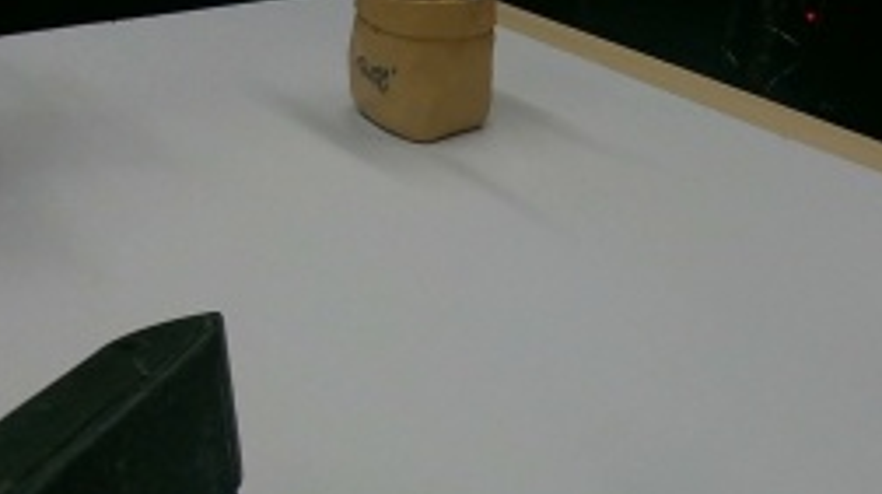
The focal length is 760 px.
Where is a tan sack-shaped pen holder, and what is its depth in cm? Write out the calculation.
Position in the image: (421, 29)
Opposite edges: (352, 47), (491, 55)
Size in the image = sqrt((491 - 352)^2 + (55 - 47)^2) = 139 px
Physical size ≈ 7.6 cm
Depth = focal length * physical size / size in the image = 760 * 7.6 / 139 = 41.6 cm
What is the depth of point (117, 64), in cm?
47.8
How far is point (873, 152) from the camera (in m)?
0.495
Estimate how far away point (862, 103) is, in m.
1.889
